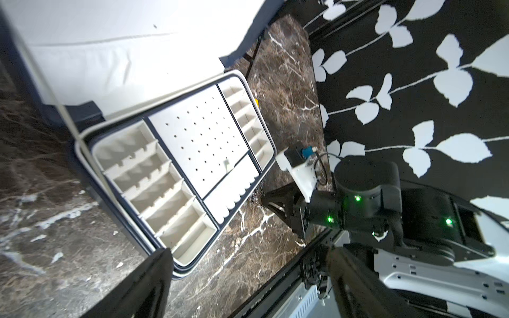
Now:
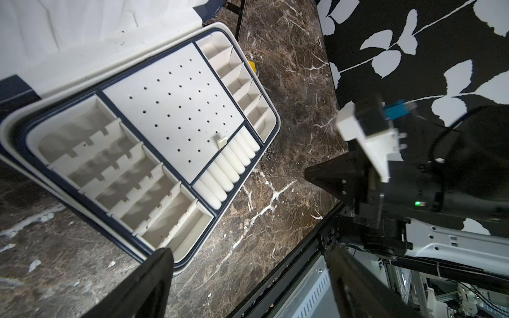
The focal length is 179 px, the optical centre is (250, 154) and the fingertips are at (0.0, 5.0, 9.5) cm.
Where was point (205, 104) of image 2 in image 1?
[220, 134]
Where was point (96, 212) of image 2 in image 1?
[131, 214]
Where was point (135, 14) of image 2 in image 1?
[181, 64]
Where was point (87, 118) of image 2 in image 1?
[134, 137]
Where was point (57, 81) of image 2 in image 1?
[118, 107]
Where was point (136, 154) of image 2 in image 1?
[164, 169]
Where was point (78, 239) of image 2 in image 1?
[96, 237]
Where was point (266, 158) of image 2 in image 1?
[261, 184]
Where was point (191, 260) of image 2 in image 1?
[195, 266]
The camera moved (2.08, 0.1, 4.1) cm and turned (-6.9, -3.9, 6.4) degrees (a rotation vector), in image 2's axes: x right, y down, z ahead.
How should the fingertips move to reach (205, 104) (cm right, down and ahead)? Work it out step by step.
In image 1: (220, 134)
Lens distortion: small
Without the rotation = (220, 134) rotated by (6.9, 3.9, -6.4) degrees = (229, 115)
Disparity in x = 229 - 205 = 24 px
Pixels from centre = 229 - 250 = -21 px
Depth = (focal length * move right - pixels from centre * move ahead) / disparity = (179 * 2.08 - (-21) * 4.1) / 24 = (372.32 - (-86.1)) / 24 = 458.42 / 24 = 19.1 cm
Right of the camera ≈ -4.8 cm
Down from the camera ≈ -5.0 cm
From the fingertips = (right, down, depth) - fingertips = (-4.8, -5.0, 19.1) - (0.0, 5.0, 9.5) = (-4.8, -10.0, 9.6) cm
Between the fingers? no
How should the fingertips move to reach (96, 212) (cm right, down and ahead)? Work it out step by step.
In image 1: (131, 214)
Lens distortion: small
Without the rotation = (131, 214) rotated by (6.9, 3.9, -6.4) degrees = (157, 200)
Disparity in x = 157 - 96 = 61 px
Pixels from centre = 157 - 250 = -93 px
Depth = (focal length * move right - pixels from centre * move ahead) / disparity = (179 * 2.08 - (-93) * 4.1) / 61 = (372.32 - (-381.3)) / 61 = 753.62 / 61 = 12.4 cm
Right of the camera ≈ -10.7 cm
Down from the camera ≈ 3.8 cm
From the fingertips = (right, down, depth) - fingertips = (-10.7, 3.8, 12.4) - (0.0, 5.0, 9.5) = (-10.7, -1.2, 2.9) cm
Between the fingers? no
